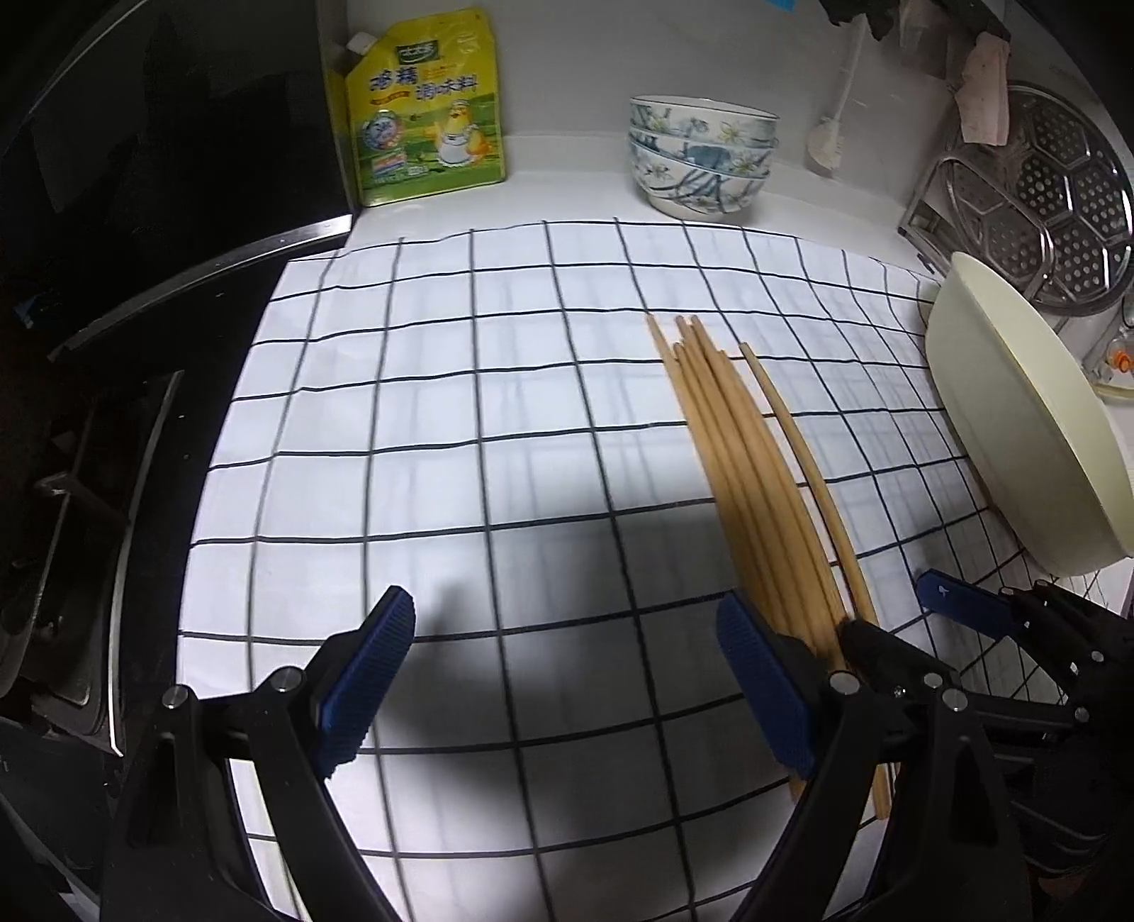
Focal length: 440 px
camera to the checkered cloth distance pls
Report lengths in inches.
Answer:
approx. 7 in
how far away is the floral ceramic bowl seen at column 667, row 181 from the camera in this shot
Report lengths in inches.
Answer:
approx. 10 in
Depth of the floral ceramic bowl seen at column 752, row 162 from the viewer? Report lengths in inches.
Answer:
approx. 9 in
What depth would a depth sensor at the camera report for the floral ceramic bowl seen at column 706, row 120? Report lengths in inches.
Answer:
approx. 8 in
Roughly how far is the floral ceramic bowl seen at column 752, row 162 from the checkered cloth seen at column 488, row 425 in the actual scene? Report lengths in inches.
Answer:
approx. 10 in
